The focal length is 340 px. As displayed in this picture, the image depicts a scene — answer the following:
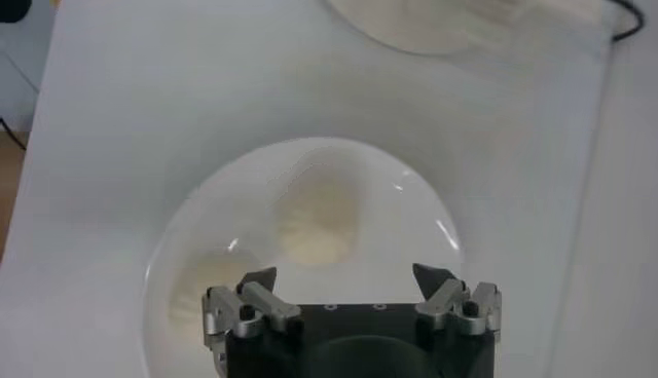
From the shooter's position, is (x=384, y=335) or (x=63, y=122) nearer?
(x=384, y=335)

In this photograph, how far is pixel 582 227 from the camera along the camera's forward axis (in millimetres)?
426

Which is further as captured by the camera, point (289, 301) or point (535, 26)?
point (535, 26)

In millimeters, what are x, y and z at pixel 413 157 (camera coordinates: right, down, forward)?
(87, -40, 359)

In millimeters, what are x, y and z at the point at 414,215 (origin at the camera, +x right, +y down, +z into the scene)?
(84, 20, 342)

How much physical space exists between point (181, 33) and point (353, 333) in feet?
0.935

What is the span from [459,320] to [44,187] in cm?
31.6

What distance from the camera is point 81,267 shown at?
277 millimetres

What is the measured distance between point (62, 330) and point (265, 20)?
1.044 feet

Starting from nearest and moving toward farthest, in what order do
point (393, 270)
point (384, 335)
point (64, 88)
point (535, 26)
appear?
point (384, 335) < point (64, 88) < point (393, 270) < point (535, 26)

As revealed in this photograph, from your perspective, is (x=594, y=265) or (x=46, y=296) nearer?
(x=46, y=296)

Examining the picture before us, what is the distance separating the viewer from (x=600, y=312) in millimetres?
424

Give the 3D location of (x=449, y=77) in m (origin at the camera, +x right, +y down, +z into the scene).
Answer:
(0.129, -0.128, 0.367)

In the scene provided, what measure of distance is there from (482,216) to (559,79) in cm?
19.7

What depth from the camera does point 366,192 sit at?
0.331 metres

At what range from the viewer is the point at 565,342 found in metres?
0.423

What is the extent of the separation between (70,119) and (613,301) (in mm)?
627

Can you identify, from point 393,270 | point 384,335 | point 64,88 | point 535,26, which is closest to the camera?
point 384,335

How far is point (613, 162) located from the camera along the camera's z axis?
0.433 metres

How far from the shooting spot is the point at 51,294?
272 millimetres

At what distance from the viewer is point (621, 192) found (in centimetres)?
43.6

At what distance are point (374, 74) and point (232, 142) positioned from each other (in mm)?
157

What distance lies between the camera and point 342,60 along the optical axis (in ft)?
1.091
